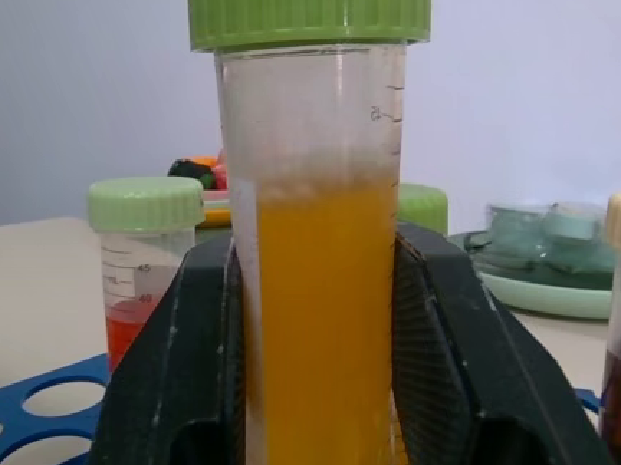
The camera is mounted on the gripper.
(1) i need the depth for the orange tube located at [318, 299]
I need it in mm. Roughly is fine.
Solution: 76 mm
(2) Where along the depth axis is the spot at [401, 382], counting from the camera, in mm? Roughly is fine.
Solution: 83 mm
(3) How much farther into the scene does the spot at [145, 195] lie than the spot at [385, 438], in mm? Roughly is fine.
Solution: 72 mm
